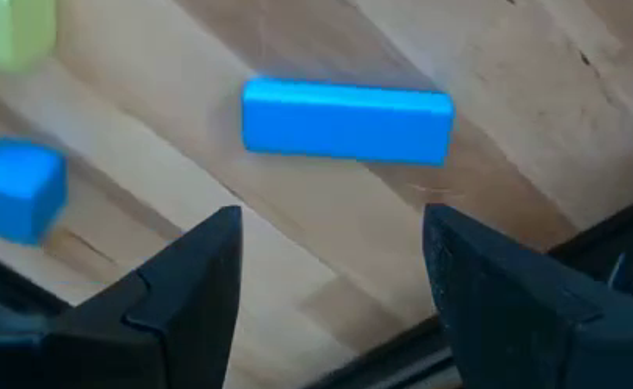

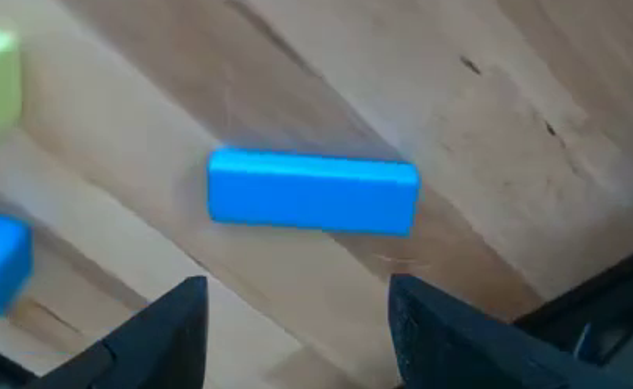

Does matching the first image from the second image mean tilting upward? No.
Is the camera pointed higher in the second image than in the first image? Yes.
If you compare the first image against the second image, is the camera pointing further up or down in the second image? Up.
